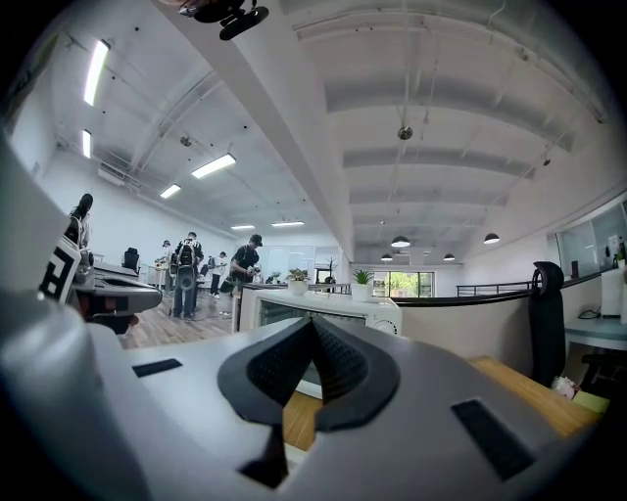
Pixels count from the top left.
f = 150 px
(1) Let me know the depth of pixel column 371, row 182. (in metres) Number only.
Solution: 3.338
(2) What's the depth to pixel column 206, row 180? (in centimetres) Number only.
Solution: 344.4
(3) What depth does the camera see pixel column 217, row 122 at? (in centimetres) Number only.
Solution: 189.7
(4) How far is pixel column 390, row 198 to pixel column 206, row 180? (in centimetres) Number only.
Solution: 514.4
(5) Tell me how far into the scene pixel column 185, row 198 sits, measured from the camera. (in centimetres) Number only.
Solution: 410.7
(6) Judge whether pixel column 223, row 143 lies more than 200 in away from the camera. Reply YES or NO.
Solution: NO
